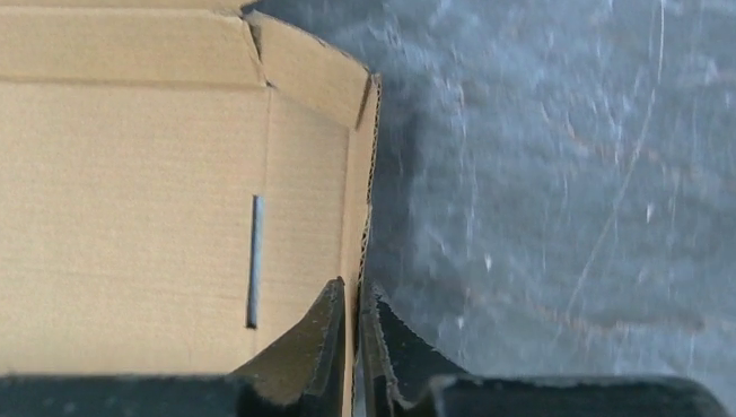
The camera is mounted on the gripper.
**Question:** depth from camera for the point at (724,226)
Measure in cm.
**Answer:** Looks like 16.8 centimeters.

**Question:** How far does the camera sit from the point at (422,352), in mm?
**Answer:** The point at (422,352) sits about 90 millimeters away.

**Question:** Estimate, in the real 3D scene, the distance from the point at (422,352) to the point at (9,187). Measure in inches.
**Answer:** Looks like 7.2 inches.

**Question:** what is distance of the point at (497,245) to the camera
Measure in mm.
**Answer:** 174 millimeters from the camera.

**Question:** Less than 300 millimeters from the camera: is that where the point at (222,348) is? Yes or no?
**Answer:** yes

